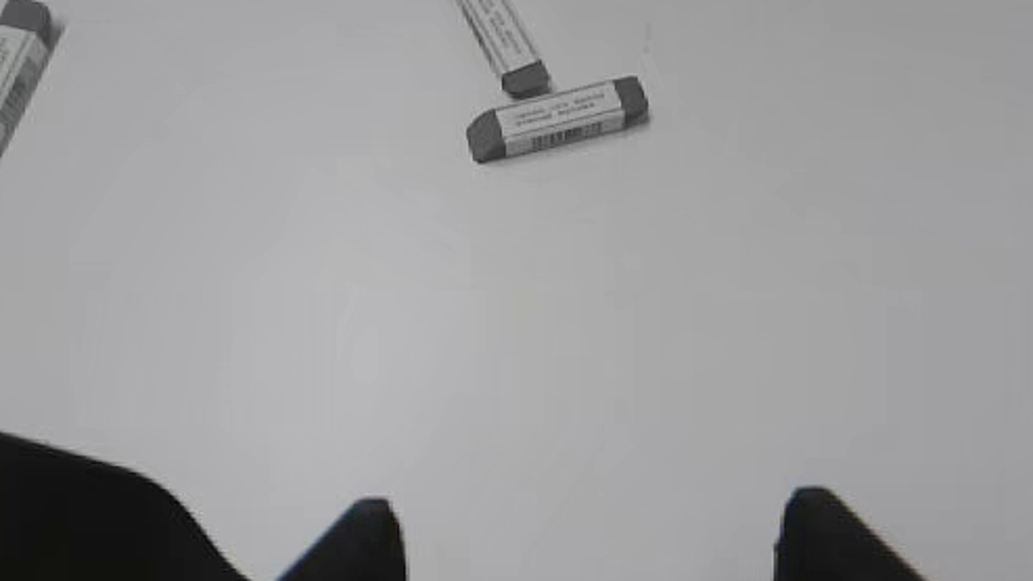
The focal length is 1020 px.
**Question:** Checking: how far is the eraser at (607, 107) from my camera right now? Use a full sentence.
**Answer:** The eraser at (607, 107) is at a depth of 14.4 inches.

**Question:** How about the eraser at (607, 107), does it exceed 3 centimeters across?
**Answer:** no

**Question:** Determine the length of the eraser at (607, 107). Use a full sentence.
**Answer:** The actual length of the eraser at (607, 107) is close to 2.6 inches.

